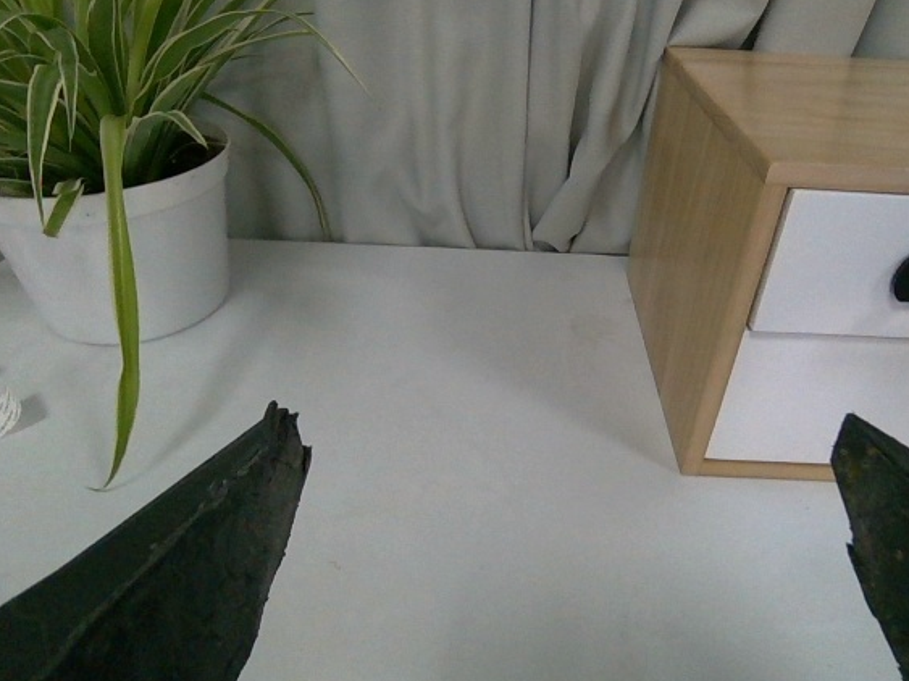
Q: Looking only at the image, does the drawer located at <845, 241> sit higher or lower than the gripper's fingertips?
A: Higher.
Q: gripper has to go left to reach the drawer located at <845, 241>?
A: No.
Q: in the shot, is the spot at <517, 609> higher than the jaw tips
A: No.
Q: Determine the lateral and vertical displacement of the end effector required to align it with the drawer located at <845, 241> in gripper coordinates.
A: 154 millimeters to the right and 52 millimeters down.
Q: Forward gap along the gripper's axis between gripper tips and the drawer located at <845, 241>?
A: ~202 millimeters.
